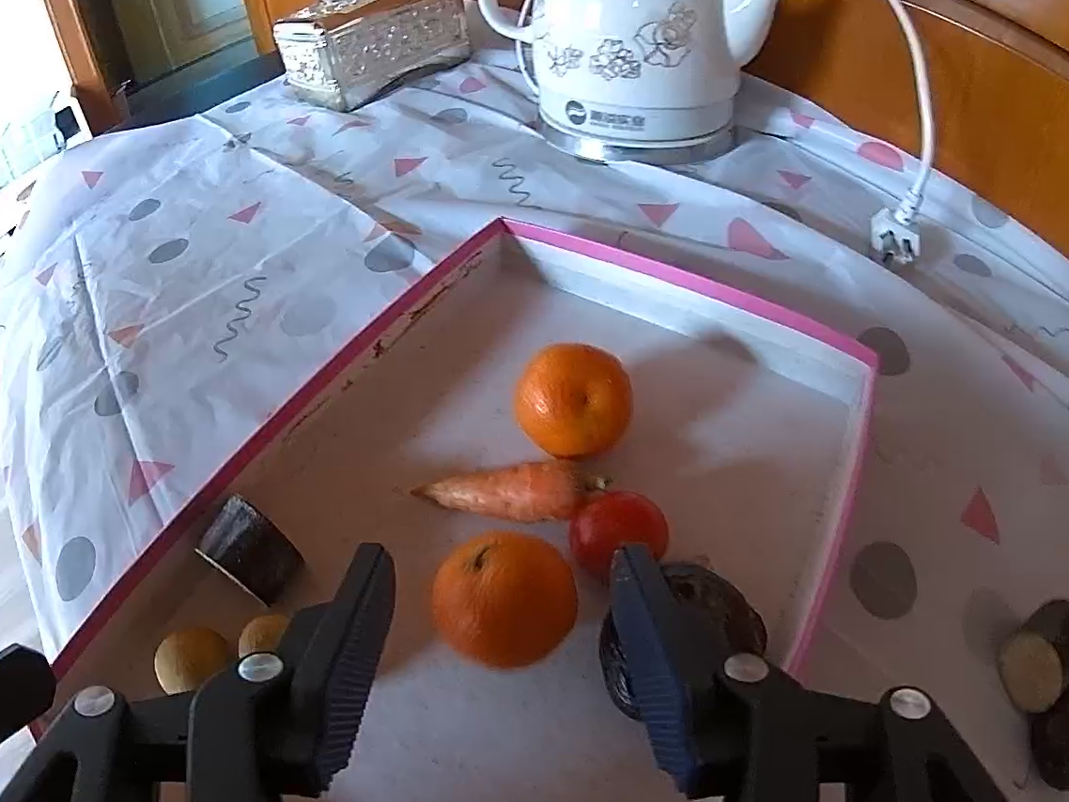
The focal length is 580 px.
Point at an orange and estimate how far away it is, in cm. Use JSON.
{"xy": [505, 593], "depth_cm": 14.1}
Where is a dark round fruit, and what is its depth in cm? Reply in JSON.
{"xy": [693, 584], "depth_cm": 15.3}
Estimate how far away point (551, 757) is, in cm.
14.5
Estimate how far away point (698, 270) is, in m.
0.26
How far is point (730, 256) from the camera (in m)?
0.26
